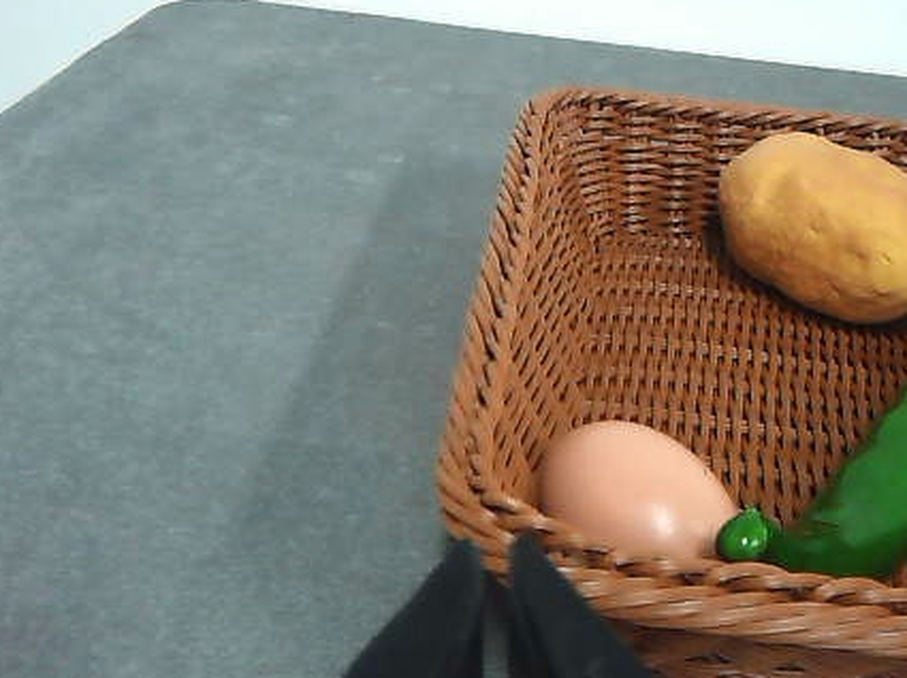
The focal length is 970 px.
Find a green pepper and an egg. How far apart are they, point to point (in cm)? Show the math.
Green pepper: pixel (901, 470), depth ≈ 26.9 cm
Egg: pixel (634, 487), depth ≈ 24.1 cm
Difference across the image ≈ 7.8 cm
Depth difference = 26.9 − 24.1 = 2.8 cm
Total distance = √(difference across the image² + depth difference²) = √(7.8² + 2.8²) = 8.3 cm
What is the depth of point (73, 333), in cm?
35.2
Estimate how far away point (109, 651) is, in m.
0.242
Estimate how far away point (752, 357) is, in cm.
35.9
